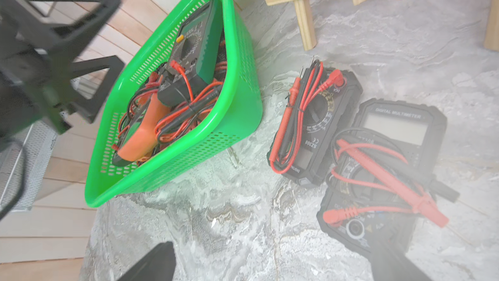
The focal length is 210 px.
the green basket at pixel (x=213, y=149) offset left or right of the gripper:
left by 0.093 metres
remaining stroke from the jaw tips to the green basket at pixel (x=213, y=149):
0.207 metres
